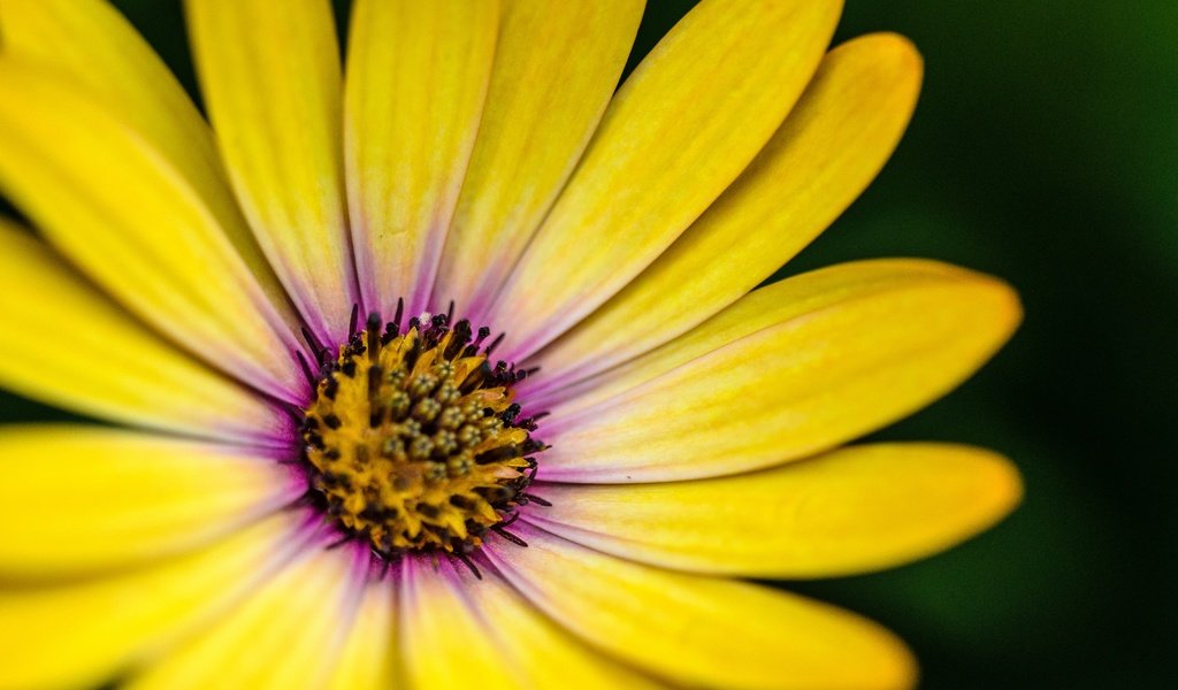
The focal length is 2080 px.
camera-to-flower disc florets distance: 10.6 cm
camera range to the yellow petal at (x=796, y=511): 10.0 cm
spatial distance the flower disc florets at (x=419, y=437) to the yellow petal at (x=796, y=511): 2.0 cm
